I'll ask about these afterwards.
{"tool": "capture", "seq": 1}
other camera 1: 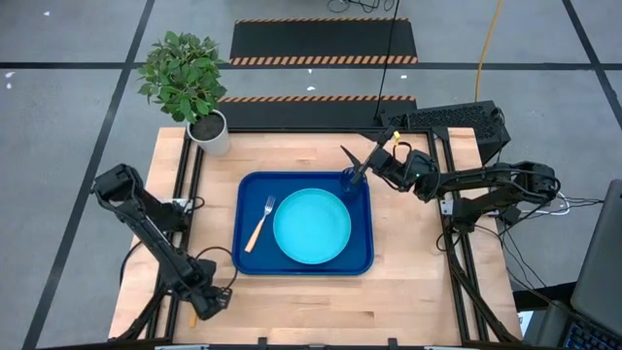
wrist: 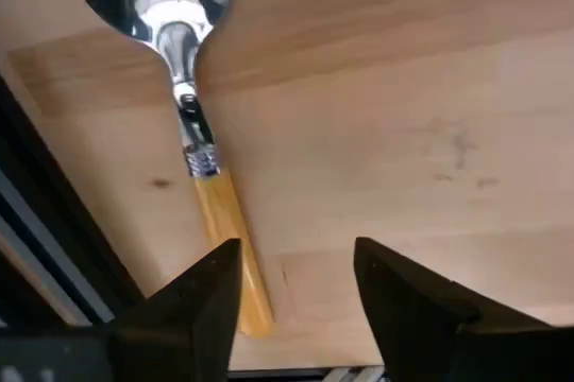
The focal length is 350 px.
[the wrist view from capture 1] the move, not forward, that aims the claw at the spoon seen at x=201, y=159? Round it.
3 cm left and 3 cm up, then it's aligned.
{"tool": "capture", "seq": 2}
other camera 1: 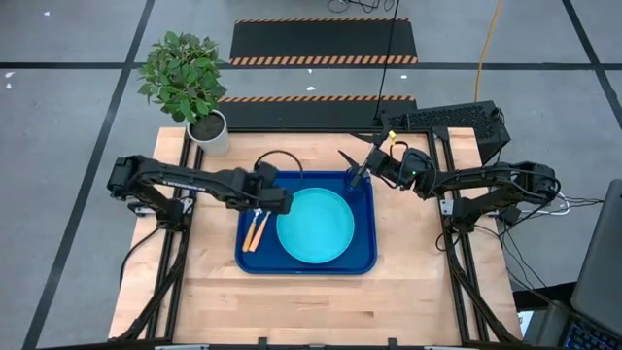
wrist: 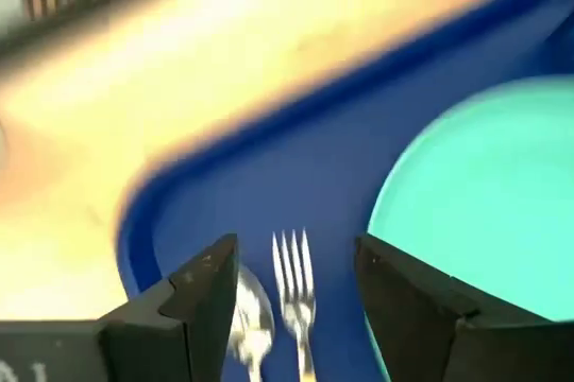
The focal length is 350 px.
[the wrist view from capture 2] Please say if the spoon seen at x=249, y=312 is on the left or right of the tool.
Hmm, left.
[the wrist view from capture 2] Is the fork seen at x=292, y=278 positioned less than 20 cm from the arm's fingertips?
Yes.
